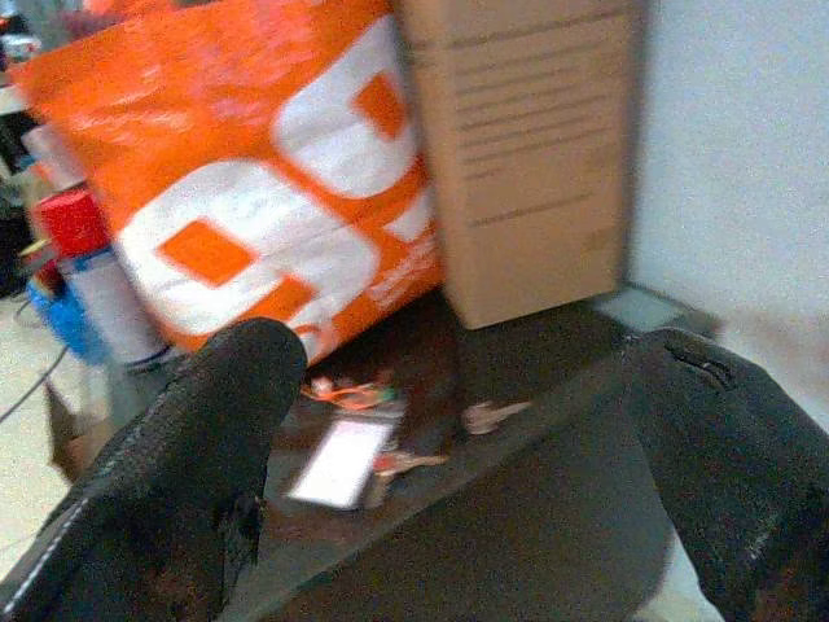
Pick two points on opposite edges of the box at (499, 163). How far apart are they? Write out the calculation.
Physical span ≈ 18.7 cm
Edges: (429, 163), (626, 163)
Span in the image = 626 − 429 = 197 px
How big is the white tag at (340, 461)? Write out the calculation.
Physical span ≈ 7.8 cm
Edges: (320, 503), (360, 422)
Span in the image = √((360 − 320)² + (503 − 422)²) = 90 px
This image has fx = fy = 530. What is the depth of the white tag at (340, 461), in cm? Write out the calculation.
Depth = focal length × physical span ÷ span in the image = 530 × 7.8 ÷ 90 = 45.9 cm
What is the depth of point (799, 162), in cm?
41.8
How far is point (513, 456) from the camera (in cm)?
42.3
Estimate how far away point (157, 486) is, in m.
0.059
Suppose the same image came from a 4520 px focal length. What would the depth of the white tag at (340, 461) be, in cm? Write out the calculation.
Depth = focal length × physical span ÷ span in the image = 4520 × 7.8 ÷ 90 = 391.7 cm
